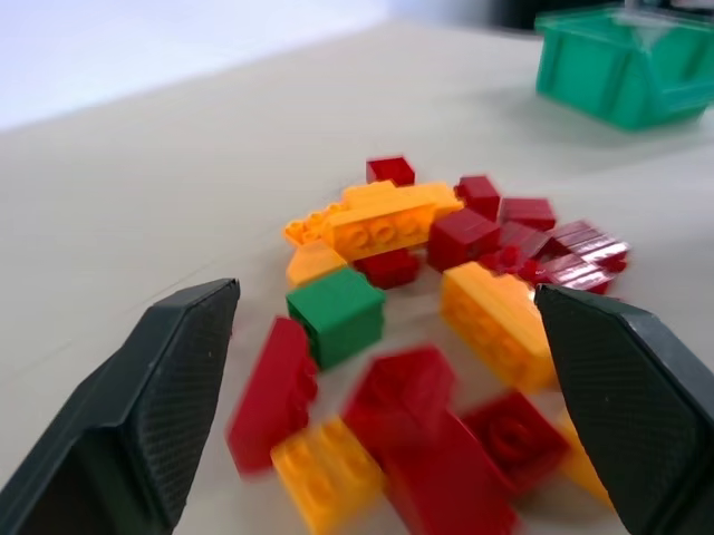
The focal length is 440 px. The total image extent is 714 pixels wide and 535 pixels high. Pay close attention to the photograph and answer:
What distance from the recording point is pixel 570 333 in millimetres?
88

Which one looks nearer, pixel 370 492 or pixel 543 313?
pixel 543 313

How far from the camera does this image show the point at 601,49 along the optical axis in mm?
392

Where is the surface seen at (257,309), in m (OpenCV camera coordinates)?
(-0.054, 0.021, 0.237)

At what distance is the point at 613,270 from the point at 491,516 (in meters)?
0.163

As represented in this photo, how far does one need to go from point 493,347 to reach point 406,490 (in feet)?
0.265

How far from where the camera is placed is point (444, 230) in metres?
0.237

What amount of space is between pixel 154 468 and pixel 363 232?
186mm

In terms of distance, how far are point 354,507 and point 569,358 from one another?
3.81 inches

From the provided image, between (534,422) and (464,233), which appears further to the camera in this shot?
(464,233)

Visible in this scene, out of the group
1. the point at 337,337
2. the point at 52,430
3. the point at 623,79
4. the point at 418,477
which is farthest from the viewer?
the point at 623,79

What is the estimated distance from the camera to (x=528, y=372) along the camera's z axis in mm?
180

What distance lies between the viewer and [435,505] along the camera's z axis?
0.439 ft

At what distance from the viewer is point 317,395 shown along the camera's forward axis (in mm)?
192

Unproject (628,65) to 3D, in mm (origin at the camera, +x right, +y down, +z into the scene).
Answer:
(236, -178, 376)

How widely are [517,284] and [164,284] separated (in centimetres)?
19.5

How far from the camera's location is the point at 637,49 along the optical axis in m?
0.364

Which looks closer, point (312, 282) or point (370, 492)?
point (370, 492)

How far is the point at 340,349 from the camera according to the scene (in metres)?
0.201

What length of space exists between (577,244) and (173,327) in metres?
0.229

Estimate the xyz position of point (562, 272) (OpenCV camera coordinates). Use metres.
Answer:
(0.105, 0.001, 0.224)

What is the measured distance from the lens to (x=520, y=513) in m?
0.150

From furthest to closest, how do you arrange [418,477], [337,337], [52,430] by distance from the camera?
[337,337] → [418,477] → [52,430]
